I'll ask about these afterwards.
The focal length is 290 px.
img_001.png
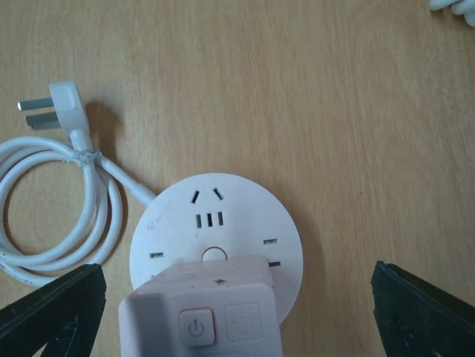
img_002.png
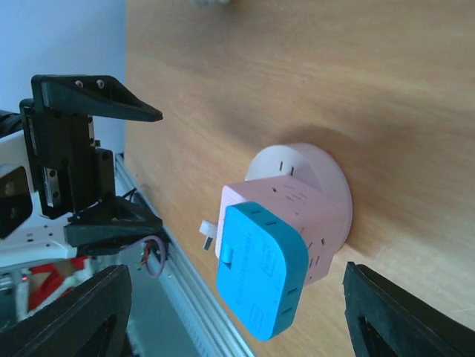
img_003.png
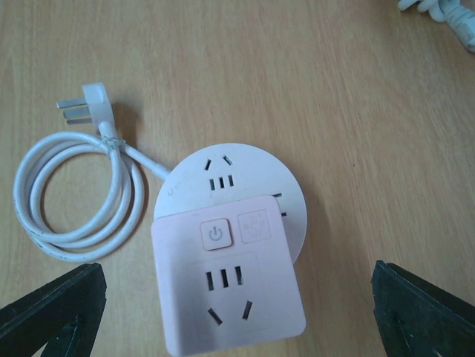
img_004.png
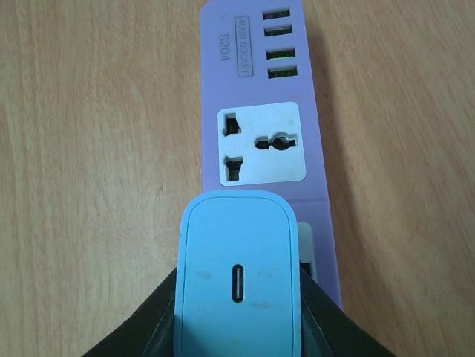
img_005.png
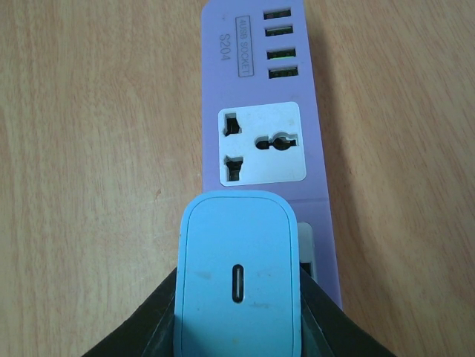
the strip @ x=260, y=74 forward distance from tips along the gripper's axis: 6 centimetres.
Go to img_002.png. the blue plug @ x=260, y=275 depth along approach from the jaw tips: 4 centimetres.
